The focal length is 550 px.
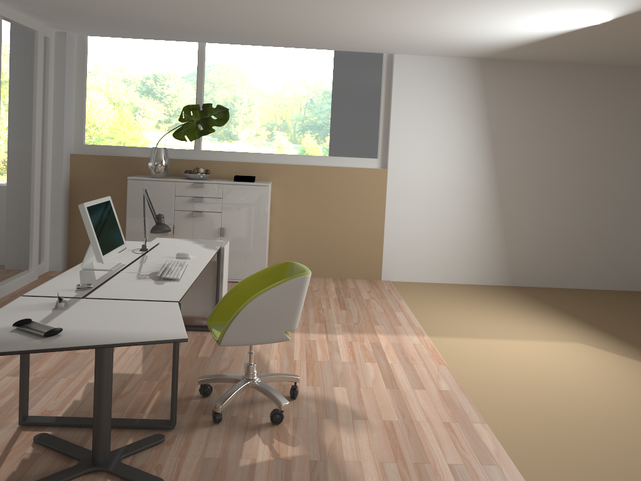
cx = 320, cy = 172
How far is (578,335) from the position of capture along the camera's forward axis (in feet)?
15.8

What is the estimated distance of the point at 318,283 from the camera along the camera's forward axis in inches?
242

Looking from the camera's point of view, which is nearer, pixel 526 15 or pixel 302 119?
pixel 526 15

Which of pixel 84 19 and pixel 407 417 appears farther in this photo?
pixel 84 19

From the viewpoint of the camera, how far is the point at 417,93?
250 inches

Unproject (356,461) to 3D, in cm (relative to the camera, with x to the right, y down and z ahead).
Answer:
(18, 142, 271)

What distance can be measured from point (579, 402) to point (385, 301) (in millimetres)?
2297

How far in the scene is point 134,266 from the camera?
358cm

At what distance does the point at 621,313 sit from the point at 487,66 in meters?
2.99

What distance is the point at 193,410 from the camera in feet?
10.3

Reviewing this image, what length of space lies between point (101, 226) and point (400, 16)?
2.81m

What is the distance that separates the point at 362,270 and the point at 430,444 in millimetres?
3550

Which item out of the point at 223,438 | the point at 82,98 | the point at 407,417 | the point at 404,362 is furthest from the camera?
the point at 82,98

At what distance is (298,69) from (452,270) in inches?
117

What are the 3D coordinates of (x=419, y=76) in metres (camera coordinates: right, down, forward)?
(1.14, -1.10, 6.34)

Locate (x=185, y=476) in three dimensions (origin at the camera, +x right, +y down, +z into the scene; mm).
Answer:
(-616, 1390, 2515)

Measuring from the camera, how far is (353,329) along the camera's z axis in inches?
184

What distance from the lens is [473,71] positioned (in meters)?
6.36

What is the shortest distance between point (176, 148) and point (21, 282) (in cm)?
209

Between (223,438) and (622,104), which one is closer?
(223,438)

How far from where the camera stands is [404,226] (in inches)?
253

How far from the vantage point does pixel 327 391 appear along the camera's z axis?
346 cm

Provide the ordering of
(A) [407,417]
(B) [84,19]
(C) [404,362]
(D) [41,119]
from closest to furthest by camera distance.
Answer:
(A) [407,417] → (C) [404,362] → (B) [84,19] → (D) [41,119]
